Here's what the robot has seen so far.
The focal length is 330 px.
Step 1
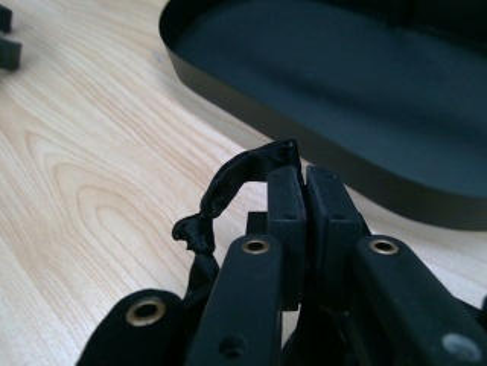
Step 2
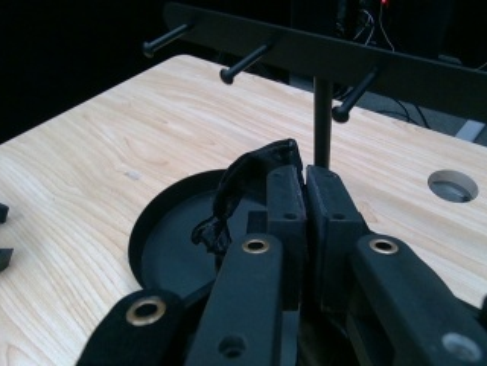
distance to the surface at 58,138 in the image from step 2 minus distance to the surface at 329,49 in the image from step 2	335 mm
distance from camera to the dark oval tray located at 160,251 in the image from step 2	329 mm
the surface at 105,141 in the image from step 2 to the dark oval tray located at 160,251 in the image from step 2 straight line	232 mm
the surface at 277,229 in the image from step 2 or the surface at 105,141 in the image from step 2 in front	the surface at 277,229 in the image from step 2
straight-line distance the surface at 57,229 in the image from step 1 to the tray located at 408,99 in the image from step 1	219 mm
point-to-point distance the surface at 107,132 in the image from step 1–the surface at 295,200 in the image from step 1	182 mm
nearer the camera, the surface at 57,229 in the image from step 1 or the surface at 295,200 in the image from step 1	the surface at 295,200 in the image from step 1
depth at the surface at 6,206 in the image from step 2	388 mm
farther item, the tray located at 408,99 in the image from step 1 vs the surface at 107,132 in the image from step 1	the surface at 107,132 in the image from step 1
